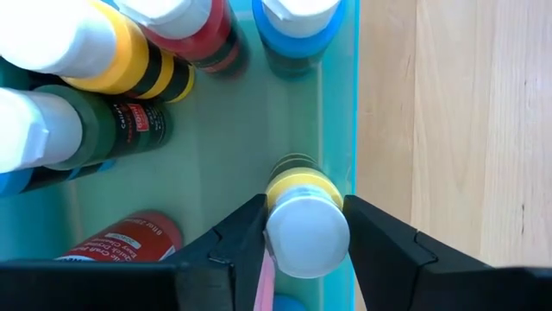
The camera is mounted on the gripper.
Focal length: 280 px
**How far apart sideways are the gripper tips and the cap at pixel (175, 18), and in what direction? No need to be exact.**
4 cm to the left, more or less.

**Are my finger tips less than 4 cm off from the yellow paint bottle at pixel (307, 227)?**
Yes.

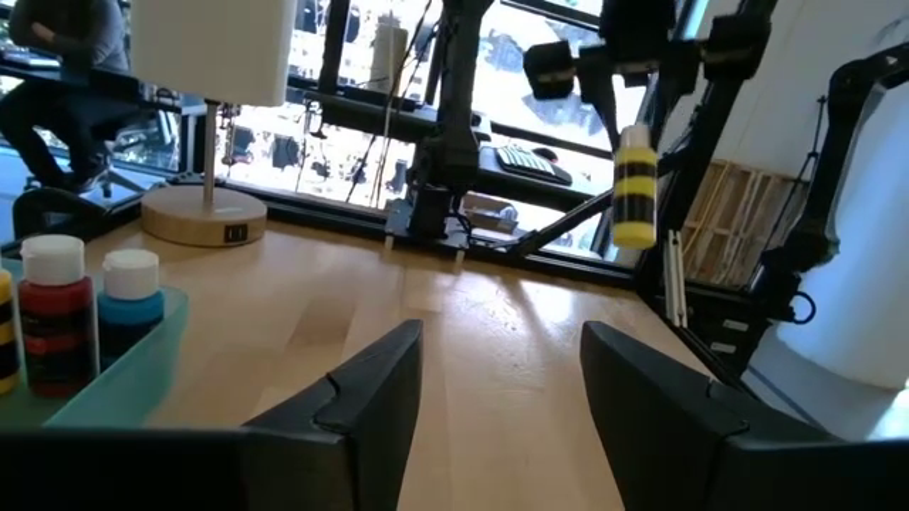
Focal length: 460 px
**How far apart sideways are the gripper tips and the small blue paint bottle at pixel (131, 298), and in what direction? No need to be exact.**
20 cm to the left, more or less.

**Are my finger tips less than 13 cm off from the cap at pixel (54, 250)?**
No.

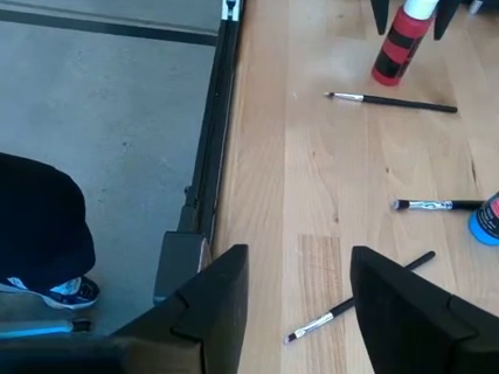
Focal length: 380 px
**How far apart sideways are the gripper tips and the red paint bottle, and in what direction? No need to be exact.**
12 cm to the right, more or less.

